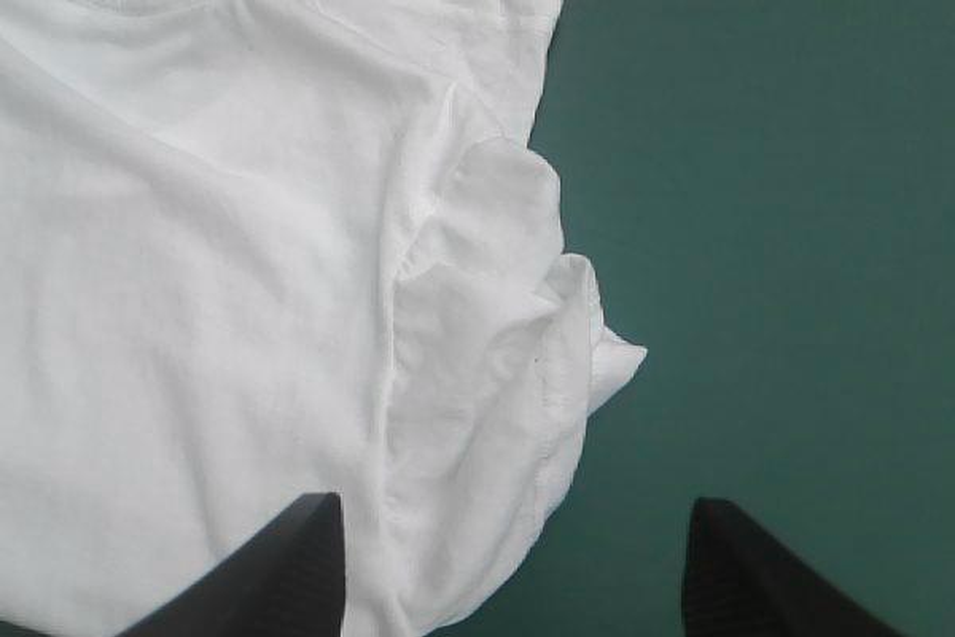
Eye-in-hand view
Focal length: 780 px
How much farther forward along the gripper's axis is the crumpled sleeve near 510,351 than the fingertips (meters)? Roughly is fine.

0.19 meters

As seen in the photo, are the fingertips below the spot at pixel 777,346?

yes

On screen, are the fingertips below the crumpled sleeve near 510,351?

yes

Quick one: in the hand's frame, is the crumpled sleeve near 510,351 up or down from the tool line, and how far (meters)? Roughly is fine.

down by 0.04 meters

